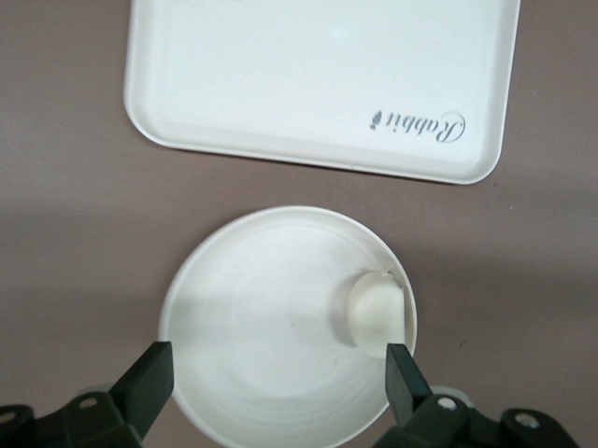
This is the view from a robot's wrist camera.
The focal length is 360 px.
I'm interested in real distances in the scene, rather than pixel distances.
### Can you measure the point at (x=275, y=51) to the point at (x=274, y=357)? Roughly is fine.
about 25 centimetres

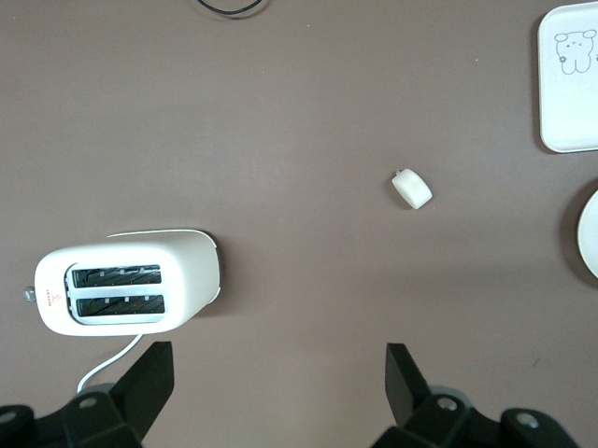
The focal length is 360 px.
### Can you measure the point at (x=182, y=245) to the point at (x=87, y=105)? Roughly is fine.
about 34 centimetres

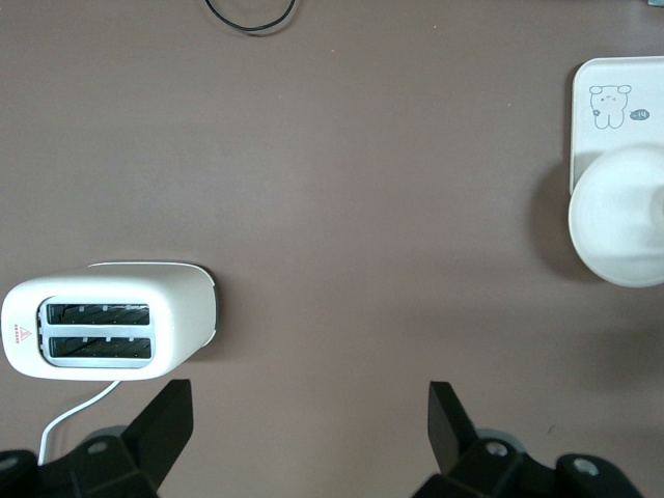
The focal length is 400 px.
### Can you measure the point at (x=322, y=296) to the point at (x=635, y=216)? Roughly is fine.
about 49 centimetres

